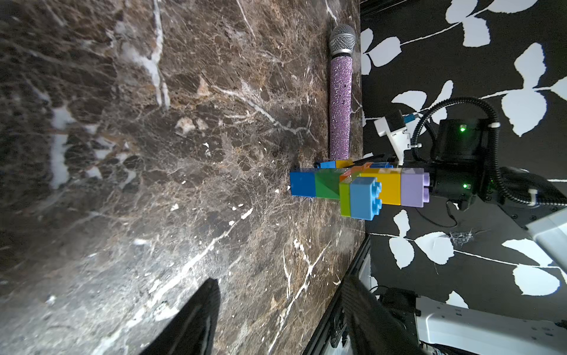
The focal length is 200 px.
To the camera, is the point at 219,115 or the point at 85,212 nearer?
the point at 85,212

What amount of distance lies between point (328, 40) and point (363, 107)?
1.229 feet

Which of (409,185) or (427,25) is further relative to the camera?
(427,25)

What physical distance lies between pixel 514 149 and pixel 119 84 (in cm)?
82.0

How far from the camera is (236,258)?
0.202m

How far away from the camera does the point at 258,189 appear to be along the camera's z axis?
0.229 m

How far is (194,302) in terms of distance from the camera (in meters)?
0.076

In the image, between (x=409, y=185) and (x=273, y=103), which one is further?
(x=273, y=103)

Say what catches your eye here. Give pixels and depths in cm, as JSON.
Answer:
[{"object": "blue toy block", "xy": [359, 188], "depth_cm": 18.4}]

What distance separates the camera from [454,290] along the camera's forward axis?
24.78 inches

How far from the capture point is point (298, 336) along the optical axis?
0.307m

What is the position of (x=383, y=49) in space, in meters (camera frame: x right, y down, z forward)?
(0.349, -0.381, 0.658)

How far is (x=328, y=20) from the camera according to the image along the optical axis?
0.401m

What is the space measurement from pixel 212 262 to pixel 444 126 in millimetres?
390

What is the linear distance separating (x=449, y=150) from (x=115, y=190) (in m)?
0.426

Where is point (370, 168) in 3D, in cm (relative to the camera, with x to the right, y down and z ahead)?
(11.1, -0.4, 24.0)

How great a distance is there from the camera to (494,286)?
0.574 metres

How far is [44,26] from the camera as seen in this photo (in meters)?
0.097
